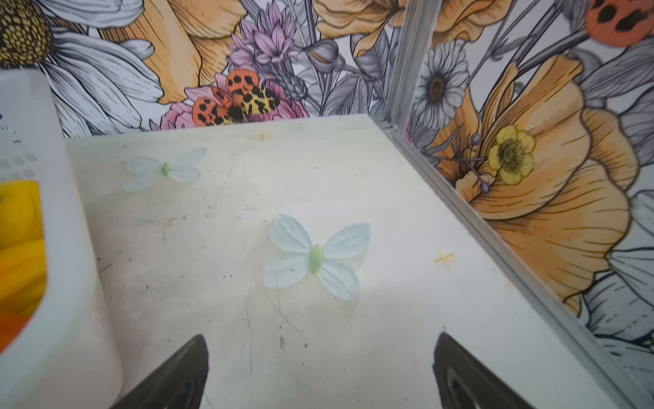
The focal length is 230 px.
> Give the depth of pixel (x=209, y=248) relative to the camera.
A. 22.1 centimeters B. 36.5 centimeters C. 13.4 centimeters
A.
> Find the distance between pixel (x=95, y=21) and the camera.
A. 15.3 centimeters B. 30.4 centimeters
B.
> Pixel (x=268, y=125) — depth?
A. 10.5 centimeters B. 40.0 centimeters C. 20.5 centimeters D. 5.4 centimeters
B.
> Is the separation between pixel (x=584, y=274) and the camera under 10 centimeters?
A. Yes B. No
B.
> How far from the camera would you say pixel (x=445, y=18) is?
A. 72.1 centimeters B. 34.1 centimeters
B.
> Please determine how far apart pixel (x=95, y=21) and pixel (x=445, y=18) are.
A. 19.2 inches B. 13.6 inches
A.
